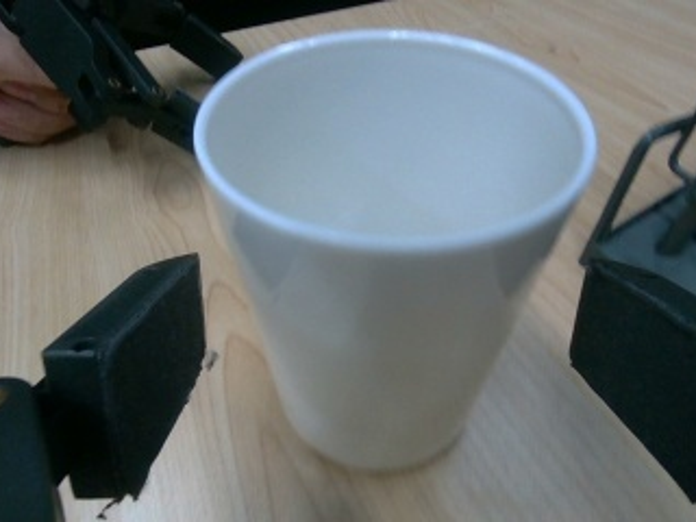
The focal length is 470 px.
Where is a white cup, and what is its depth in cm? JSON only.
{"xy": [396, 146], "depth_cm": 13.4}
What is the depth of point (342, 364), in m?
0.101
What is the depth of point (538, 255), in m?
0.089
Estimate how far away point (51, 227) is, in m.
0.224
